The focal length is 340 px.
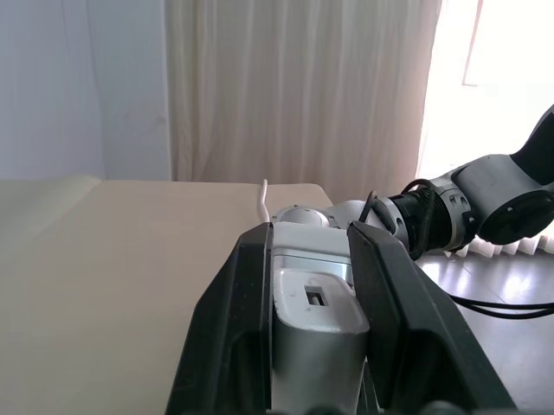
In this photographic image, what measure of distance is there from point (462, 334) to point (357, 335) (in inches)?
0.81

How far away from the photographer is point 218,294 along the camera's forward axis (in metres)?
0.070

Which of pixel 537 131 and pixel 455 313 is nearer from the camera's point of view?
pixel 455 313

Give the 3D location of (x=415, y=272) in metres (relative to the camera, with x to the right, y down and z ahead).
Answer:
(0.030, 0.014, 0.073)

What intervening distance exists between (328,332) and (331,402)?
0.018 meters

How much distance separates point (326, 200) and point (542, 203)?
1.327ft

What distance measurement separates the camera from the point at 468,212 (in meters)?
0.289

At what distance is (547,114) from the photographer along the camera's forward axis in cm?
28.3

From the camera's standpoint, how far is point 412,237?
11.39 inches

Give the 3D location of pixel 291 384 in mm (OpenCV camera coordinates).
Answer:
(3, 39, 75)

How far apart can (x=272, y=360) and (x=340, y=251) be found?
81 mm

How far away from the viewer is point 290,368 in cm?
7.4

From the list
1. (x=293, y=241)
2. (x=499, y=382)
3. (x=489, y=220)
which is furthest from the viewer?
(x=489, y=220)

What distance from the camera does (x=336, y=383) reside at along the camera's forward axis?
0.247 feet

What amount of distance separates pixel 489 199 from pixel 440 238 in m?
0.051

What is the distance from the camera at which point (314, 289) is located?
85mm

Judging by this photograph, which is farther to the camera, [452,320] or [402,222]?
[402,222]

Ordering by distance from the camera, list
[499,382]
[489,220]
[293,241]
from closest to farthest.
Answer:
[499,382] < [293,241] < [489,220]

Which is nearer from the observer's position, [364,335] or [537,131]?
[364,335]

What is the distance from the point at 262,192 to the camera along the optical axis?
26.64 inches

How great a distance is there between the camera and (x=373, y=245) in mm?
81

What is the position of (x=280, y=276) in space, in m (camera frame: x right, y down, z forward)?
(0.001, 0.018, 0.090)

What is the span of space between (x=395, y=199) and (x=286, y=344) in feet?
0.833
